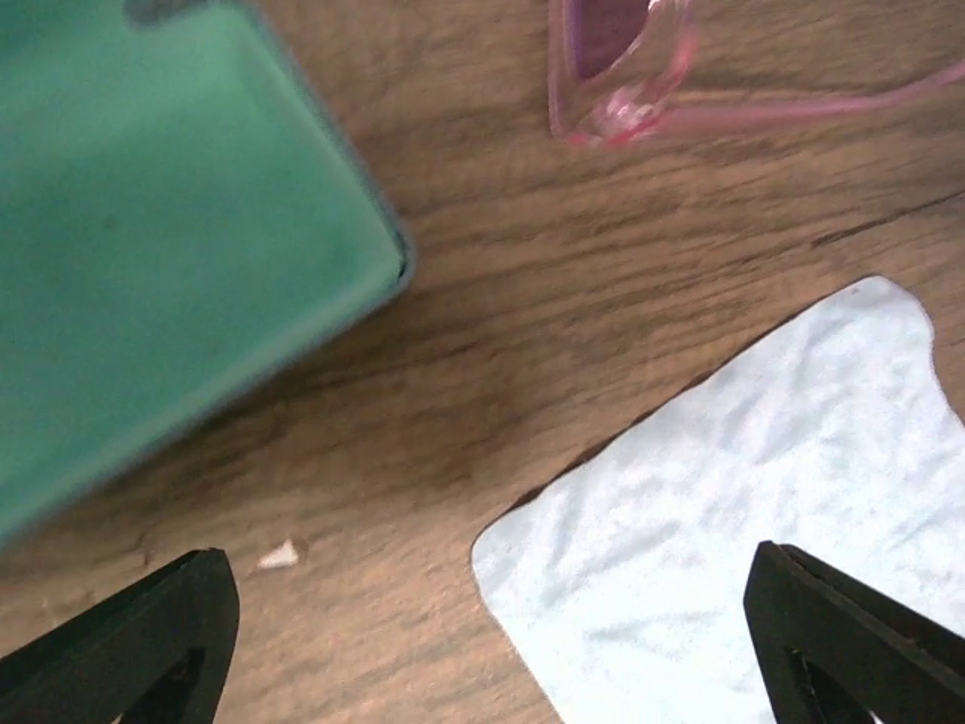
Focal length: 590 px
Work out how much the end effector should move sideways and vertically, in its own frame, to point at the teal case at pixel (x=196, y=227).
6.2 centimeters to the left, 4.6 centimeters up

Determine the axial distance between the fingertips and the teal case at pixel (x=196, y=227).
5.3 centimeters

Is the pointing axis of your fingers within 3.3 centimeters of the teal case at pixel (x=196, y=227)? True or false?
False

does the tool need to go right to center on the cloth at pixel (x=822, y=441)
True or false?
True

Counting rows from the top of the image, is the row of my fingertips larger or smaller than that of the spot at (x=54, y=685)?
Smaller

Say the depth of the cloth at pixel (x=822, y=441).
15.8 centimeters

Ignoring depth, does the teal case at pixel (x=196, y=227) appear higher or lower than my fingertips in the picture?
Higher

